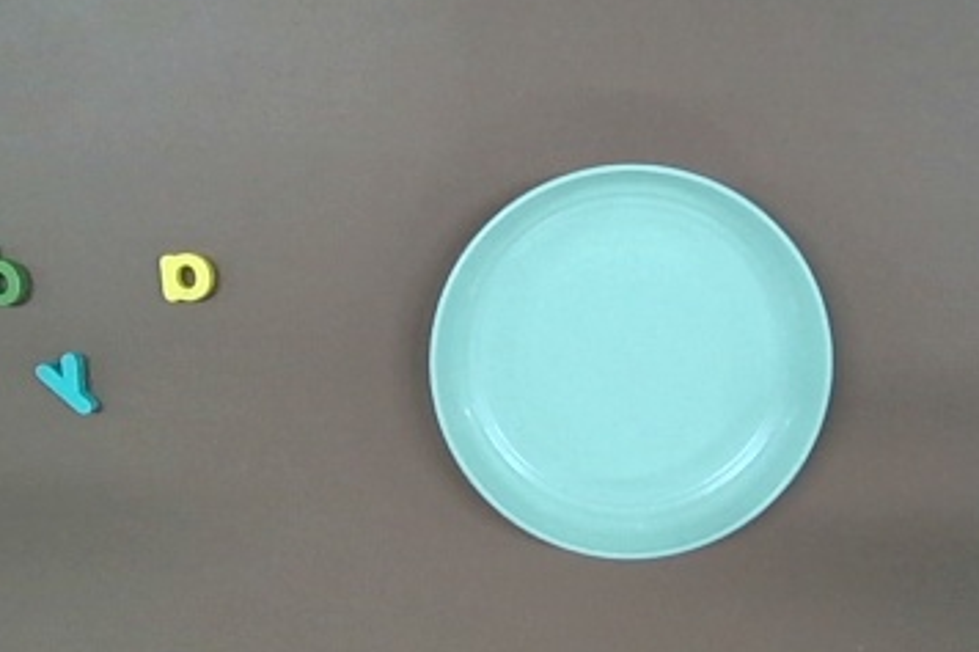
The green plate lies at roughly 54 centimetres from the camera.
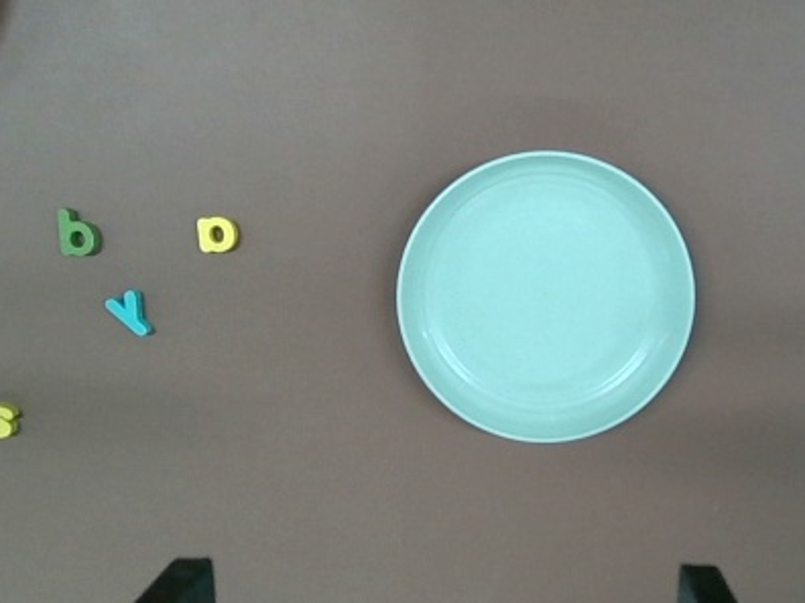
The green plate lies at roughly 54 centimetres from the camera.
